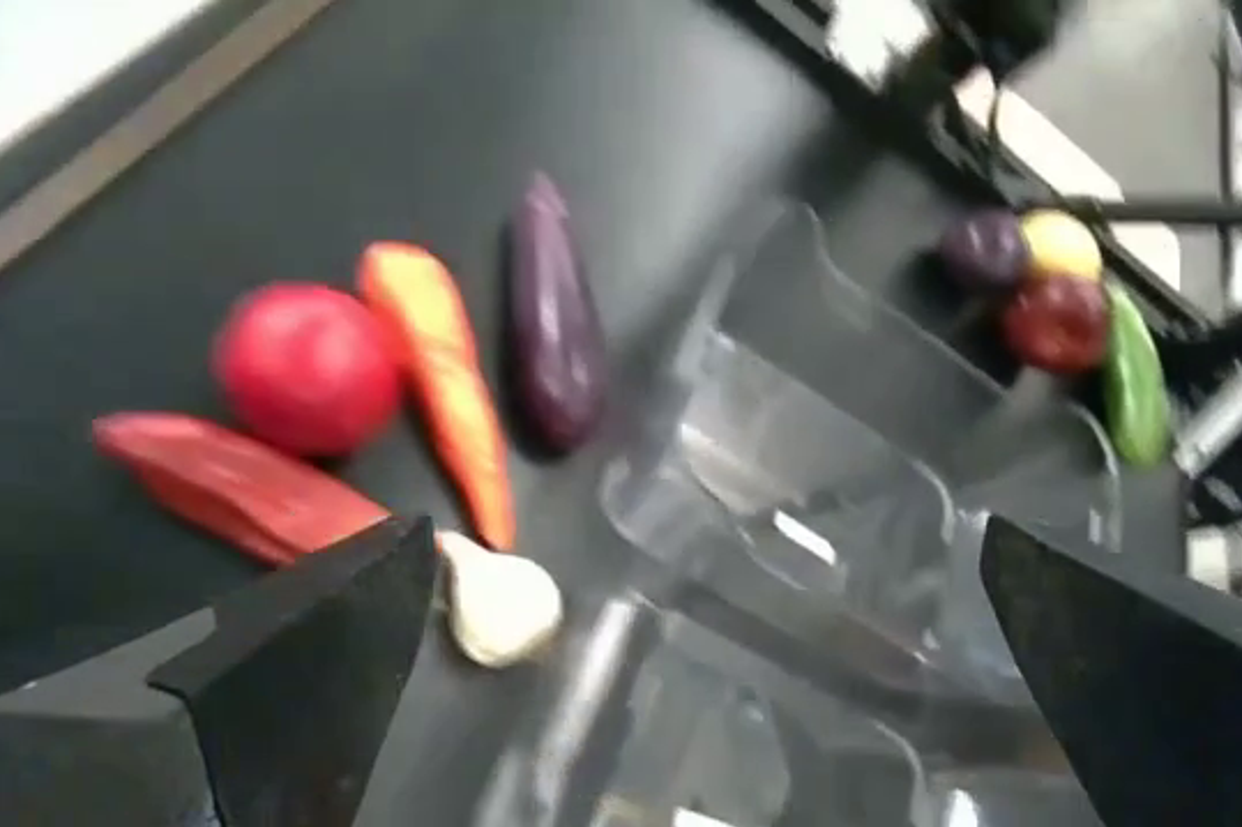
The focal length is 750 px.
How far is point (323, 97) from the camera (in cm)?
39.4
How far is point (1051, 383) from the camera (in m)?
0.597
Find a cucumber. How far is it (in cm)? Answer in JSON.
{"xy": [1139, 411], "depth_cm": 58.4}
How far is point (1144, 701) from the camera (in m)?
0.077
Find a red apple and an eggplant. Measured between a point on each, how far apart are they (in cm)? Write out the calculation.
Red apple: pixel (305, 365), depth ≈ 28.7 cm
Eggplant: pixel (561, 360), depth ≈ 36.6 cm
Difference across the image ≈ 9.0 cm
Depth difference = 36.6 - 28.7 = 7.9 cm
Total distance = √(difference across the image² + depth difference²) = √(9.0² + 7.9²) = 12.0 cm
